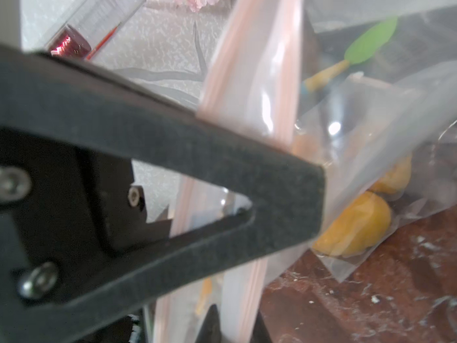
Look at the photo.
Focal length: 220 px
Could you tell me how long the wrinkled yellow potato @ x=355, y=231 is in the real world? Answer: 2.9in
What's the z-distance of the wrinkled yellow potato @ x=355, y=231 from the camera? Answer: 8.6in
